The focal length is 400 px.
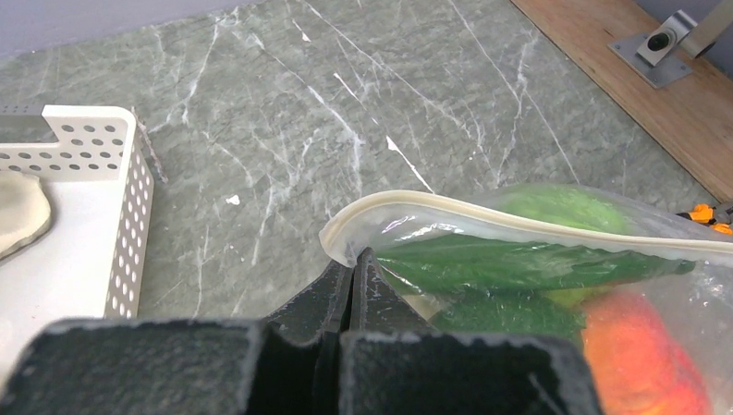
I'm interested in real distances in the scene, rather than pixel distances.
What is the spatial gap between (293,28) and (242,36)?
6.6 centimetres

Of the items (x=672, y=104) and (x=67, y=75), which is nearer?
(x=67, y=75)

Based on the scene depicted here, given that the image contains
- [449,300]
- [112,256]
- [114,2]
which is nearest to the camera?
[449,300]

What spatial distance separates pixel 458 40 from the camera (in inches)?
21.98

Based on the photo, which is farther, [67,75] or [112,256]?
[67,75]

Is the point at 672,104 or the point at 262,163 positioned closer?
the point at 262,163

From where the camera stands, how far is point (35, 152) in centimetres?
32.6

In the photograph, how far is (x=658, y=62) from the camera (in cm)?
56.6

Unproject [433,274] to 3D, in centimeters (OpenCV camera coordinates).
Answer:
(2.7, 2.8, 16.3)

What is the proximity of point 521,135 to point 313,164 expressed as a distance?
0.258 meters

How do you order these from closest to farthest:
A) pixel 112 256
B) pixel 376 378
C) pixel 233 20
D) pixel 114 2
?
pixel 376 378 → pixel 112 256 → pixel 114 2 → pixel 233 20

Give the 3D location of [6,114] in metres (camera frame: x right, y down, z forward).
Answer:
(-0.263, -0.068, 0.295)

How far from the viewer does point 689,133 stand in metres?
0.520

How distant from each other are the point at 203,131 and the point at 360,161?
16.4cm

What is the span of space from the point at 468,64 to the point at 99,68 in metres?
0.442

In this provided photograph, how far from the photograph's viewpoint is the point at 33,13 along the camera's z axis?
0.412m

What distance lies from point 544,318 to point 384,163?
0.277m

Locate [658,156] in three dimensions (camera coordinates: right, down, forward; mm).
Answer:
(377, -66, 502)

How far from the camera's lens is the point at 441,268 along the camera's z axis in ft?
0.534

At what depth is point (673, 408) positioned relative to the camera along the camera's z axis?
17.5 cm

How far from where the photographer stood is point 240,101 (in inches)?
17.41

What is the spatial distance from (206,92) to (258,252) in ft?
0.664

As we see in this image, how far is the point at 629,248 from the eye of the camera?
0.570ft
